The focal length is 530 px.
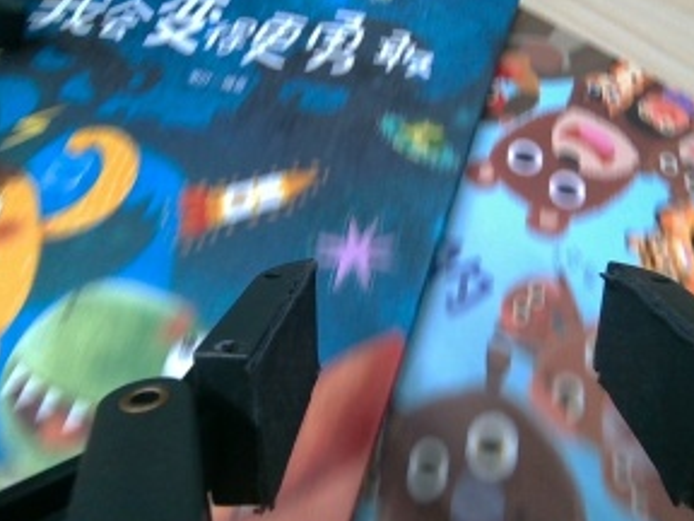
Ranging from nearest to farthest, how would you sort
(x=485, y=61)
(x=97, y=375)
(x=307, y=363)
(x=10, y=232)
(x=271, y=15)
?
(x=307, y=363) < (x=97, y=375) < (x=10, y=232) < (x=485, y=61) < (x=271, y=15)

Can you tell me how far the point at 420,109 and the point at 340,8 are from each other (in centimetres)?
6.6

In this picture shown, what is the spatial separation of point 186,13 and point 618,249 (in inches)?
7.36

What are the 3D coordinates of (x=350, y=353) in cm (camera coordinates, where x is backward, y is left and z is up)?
(-13.1, -0.1, -2.3)

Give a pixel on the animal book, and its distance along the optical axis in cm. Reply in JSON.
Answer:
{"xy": [644, 211], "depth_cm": 14.9}

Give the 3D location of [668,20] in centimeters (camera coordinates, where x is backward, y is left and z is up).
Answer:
(-24.2, -16.0, 12.0)

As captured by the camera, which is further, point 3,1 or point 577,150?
point 3,1

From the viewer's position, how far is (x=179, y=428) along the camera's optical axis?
6.1 centimetres

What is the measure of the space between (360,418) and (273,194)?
7.3cm

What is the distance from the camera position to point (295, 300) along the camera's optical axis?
0.084 meters

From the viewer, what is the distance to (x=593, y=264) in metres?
0.142

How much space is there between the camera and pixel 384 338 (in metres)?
0.132

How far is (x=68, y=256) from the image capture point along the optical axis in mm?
157

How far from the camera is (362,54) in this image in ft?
0.633

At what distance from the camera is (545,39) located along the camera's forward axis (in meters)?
0.197

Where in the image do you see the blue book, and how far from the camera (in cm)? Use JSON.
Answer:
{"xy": [198, 150], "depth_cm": 17.4}

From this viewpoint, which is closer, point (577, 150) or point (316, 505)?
point (316, 505)

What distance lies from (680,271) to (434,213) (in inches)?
2.80

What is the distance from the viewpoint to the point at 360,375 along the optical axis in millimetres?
128
